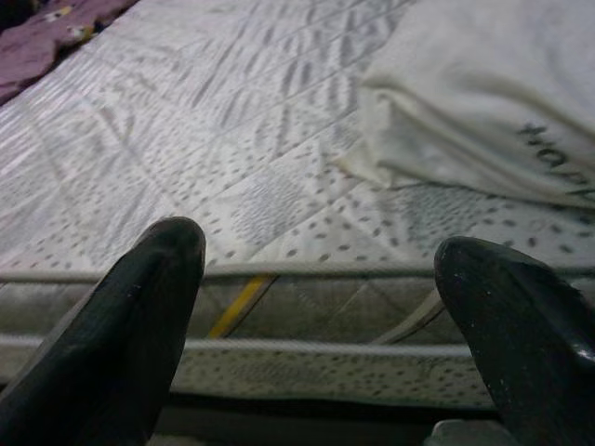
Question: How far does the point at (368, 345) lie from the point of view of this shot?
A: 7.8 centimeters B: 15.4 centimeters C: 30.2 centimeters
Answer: C

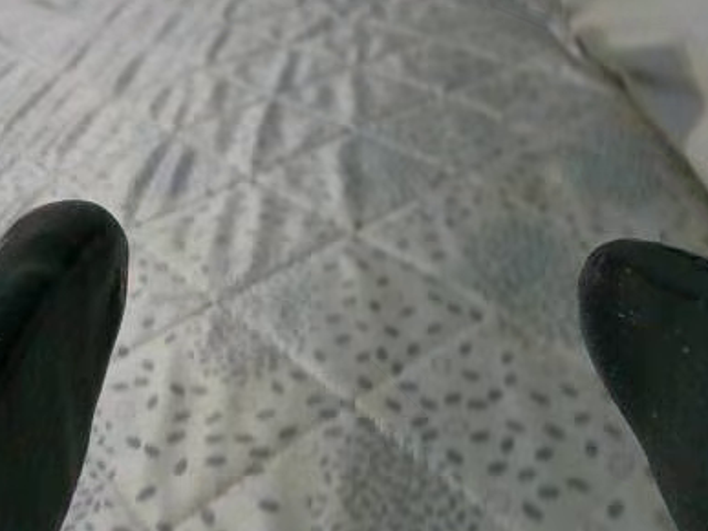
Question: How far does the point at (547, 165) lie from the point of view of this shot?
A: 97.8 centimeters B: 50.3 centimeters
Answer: B

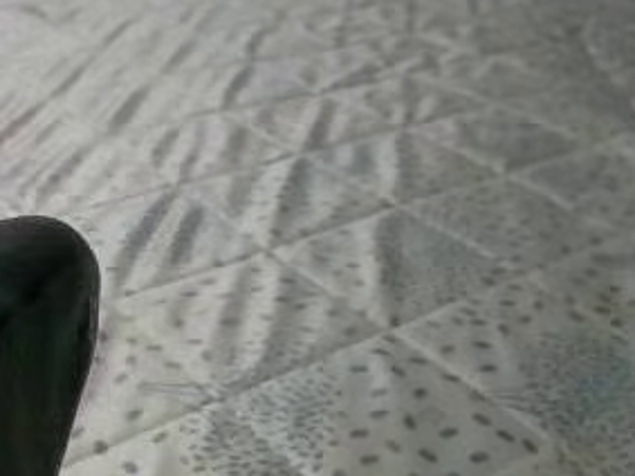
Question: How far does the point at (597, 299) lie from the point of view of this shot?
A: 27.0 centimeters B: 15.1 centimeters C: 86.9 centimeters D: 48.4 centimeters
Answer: D

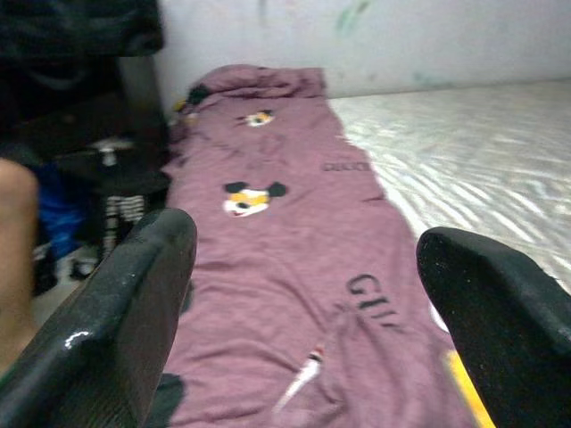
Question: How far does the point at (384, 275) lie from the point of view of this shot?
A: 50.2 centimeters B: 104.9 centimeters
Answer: A

